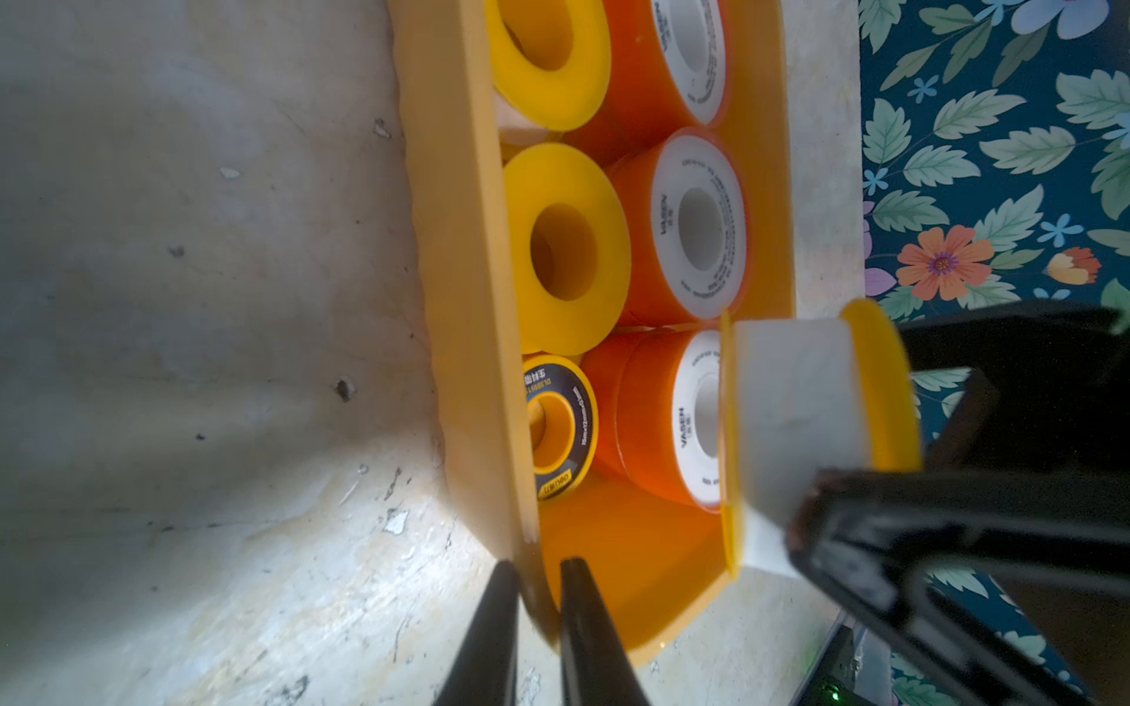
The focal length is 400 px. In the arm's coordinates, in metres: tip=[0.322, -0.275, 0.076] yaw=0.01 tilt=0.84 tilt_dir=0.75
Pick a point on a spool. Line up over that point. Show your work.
Spool: pixel (590, 256)
Going straight down, the gripper lands at: (438, 511)
Error right in the picture ≈ 0.025 m
Error up in the picture ≈ 0.081 m
Picture right, in the arm's axes = (cos(yaw), sin(yaw)) = (cos(0.01), sin(0.01)) = (1.000, 0.010)
Picture up, in the arm's axes = (-sin(yaw), cos(yaw)) = (-0.010, 1.000)
Move = error right * picture right + error up * picture up = 0.025 * (1.000, 0.010) + 0.081 * (-0.010, 1.000) = (0.024, 0.081) m
New position = tip + move = (0.322, -0.275) + (0.024, 0.081) = (0.346, -0.194) m
Distance to move = sqrt(0.024^2 + 0.081^2) = 0.084 m
Lined up before moving (within 0.02 m)? 0.084 >= 0.02, so no
